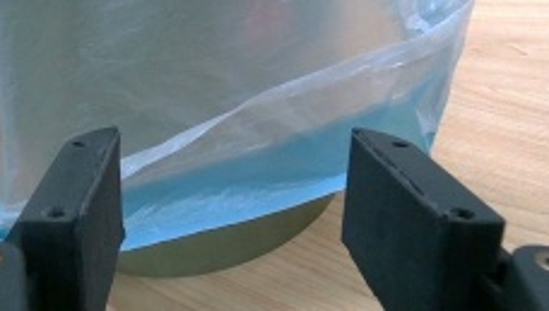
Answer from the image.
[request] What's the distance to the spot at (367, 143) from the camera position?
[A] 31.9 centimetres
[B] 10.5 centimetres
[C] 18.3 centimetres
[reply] B
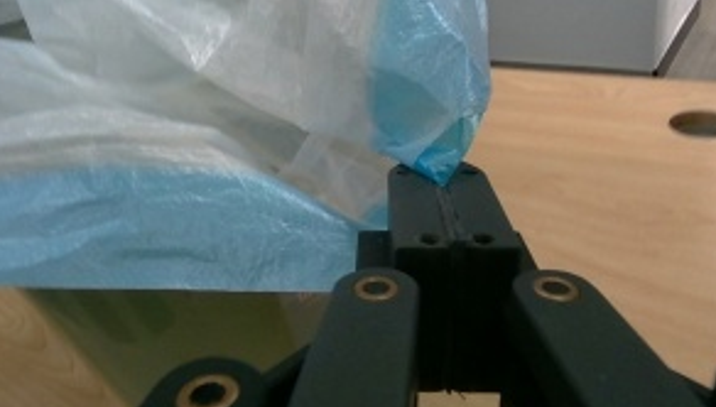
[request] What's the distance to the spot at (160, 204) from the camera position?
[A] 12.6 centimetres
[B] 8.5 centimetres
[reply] A
